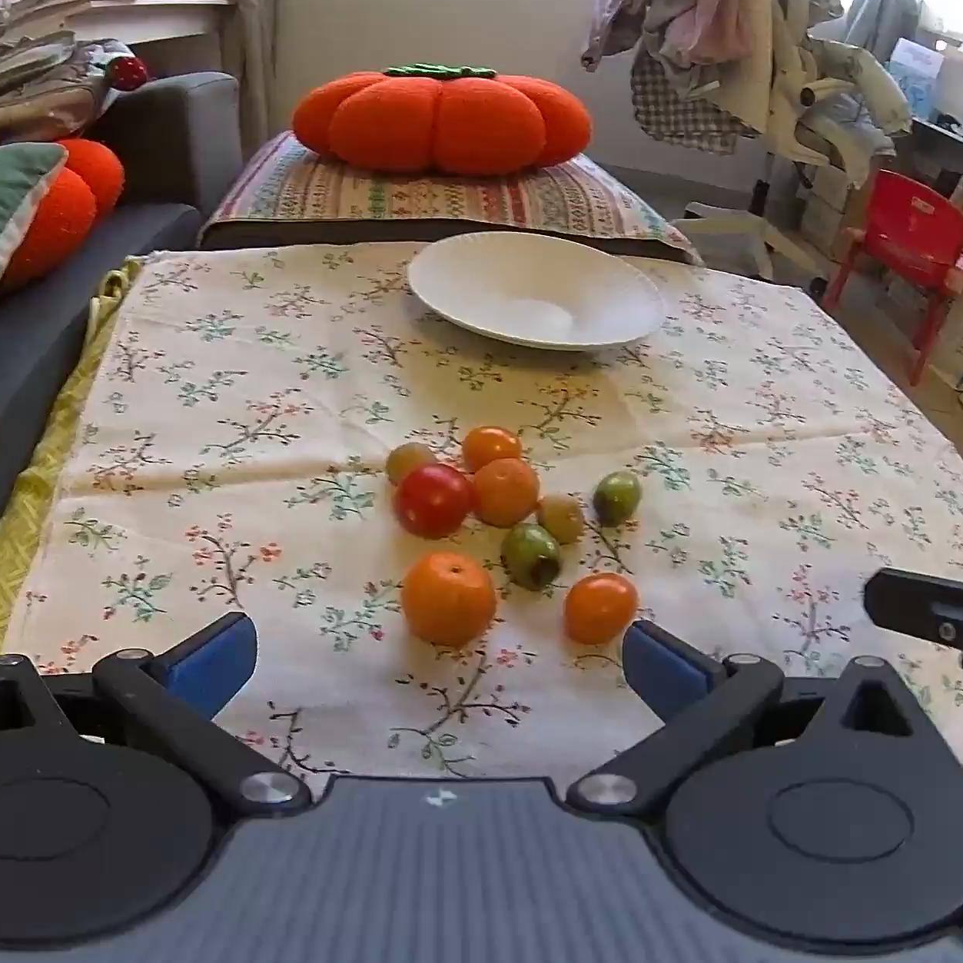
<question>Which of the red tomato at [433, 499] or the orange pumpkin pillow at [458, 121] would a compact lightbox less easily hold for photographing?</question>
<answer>The orange pumpkin pillow</answer>
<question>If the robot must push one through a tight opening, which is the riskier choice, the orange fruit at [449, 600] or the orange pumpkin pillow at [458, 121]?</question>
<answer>The orange pumpkin pillow</answer>
